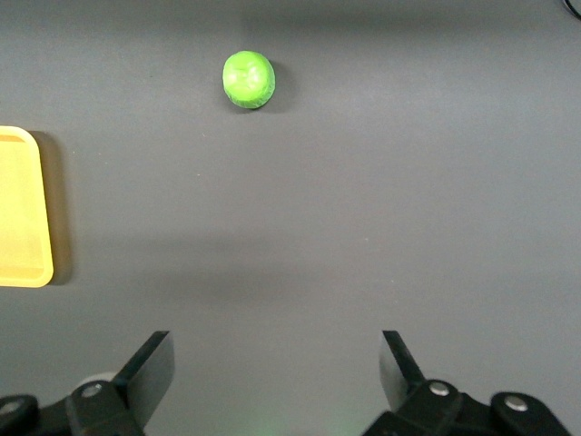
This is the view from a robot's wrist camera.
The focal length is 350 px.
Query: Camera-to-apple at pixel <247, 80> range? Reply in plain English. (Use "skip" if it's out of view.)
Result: The scene depth at the apple at pixel <247, 80> is 460 millimetres.
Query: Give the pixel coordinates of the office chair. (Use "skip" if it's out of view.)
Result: skip
